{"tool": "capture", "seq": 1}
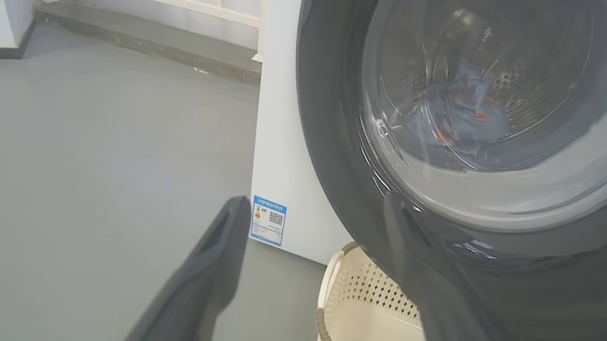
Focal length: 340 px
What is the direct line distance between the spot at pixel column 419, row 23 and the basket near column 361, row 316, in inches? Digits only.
19.9
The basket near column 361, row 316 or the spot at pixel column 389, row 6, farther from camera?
basket near column 361, row 316
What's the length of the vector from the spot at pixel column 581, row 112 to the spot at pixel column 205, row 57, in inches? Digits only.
45.9
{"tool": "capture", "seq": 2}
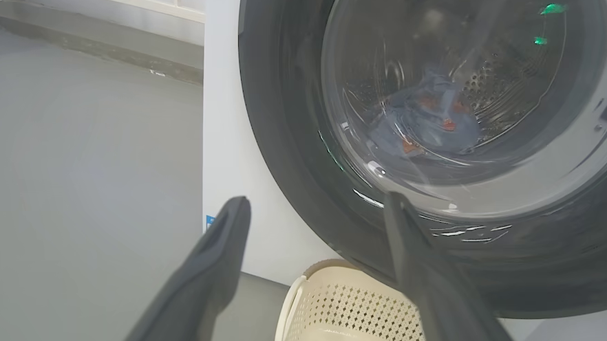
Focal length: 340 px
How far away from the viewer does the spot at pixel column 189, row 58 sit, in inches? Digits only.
47.4
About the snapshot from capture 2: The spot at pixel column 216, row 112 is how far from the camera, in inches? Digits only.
18.3
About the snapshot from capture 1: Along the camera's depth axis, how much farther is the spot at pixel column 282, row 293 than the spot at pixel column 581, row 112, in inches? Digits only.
8.5
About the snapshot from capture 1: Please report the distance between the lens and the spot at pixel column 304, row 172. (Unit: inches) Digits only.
22.3
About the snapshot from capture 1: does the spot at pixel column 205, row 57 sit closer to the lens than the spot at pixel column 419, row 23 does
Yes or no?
no
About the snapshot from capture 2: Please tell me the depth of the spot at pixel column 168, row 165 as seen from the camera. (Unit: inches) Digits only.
34.5
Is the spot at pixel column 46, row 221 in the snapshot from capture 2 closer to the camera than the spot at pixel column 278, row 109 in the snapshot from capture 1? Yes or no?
no
